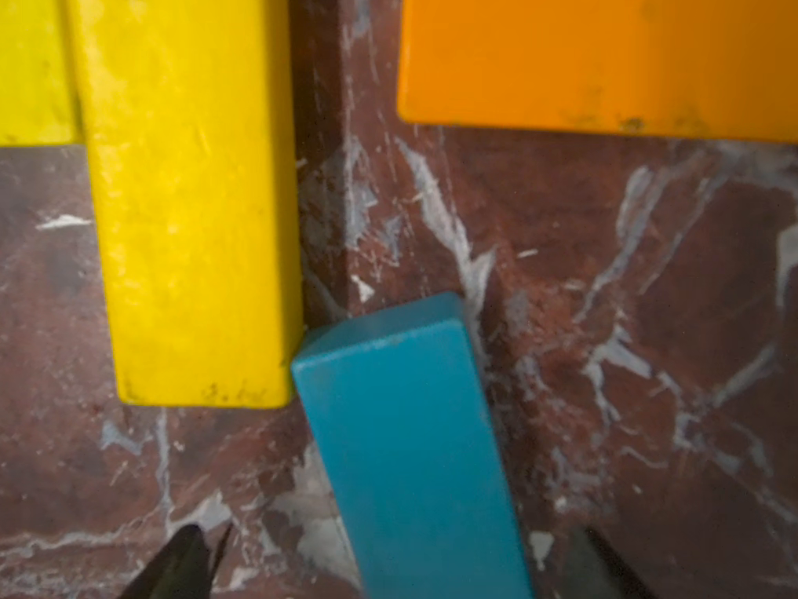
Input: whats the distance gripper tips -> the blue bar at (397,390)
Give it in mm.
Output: 31 mm
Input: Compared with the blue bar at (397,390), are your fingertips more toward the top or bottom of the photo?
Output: bottom
